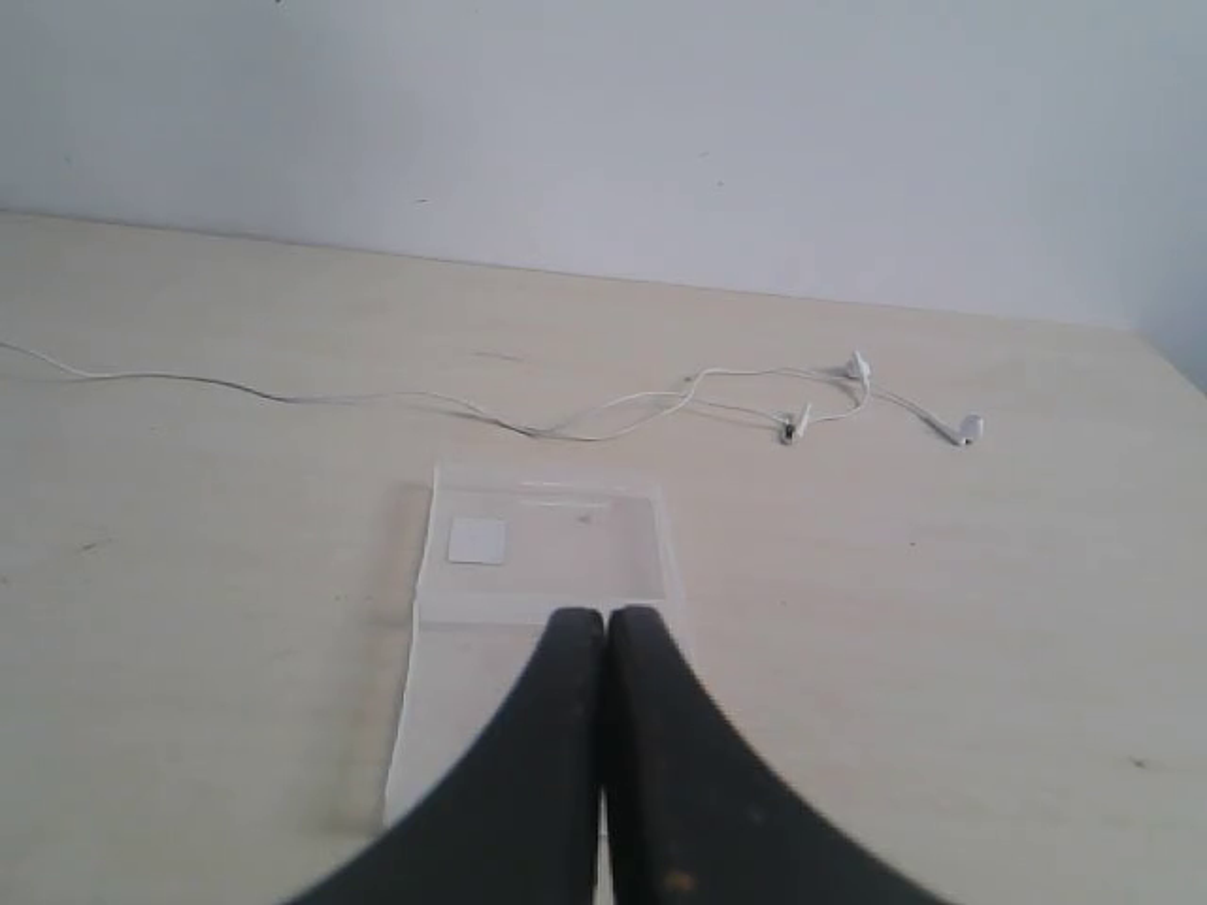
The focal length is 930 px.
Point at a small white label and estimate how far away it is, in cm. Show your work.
Position in the image: (476, 540)
Endpoints: (449, 541), (506, 541)
Size in pixels = 506 − 449 = 57 px
Actual size ≈ 2.6 cm
Depth = focal length × actual size / size in pixels = 930 × 2.6 / 57 = 42.4 cm
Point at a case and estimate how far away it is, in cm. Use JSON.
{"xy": [549, 547], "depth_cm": 43.0}
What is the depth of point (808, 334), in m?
0.66
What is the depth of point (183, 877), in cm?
28.6
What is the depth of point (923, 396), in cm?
59.9
